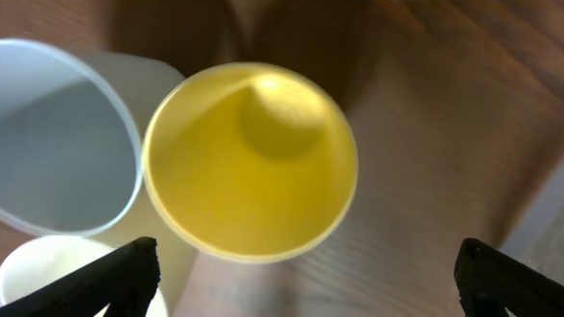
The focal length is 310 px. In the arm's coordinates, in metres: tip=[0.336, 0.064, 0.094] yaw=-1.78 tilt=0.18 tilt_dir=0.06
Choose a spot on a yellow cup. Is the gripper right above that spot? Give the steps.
Yellow cup: at (249, 157)
Where the gripper would land: (309, 155)
Error right in the picture ≈ -0.035 m
Error up in the picture ≈ -0.001 m
Picture right, in the arm's axes = (cos(yaw), sin(yaw)) = (cos(-1.78), sin(-1.78)) = (-0.208, -0.978)
Picture up, in the arm's axes = (-sin(yaw), cos(yaw)) = (0.978, -0.208)
Move = error right × picture right + error up × picture up = -0.035 × (-0.208, -0.978) + (-0.001) × (0.978, -0.208) = (0.006, 0.034) m
Goal = tip + move = (0.336, 0.064) + (0.006, 0.034) = (0.342, 0.098) m
Distance to move = √(0.006² + 0.034²) = 0.035 m
Lined up (within 0.02 m)? 0.035 ≥ 0.02, so no
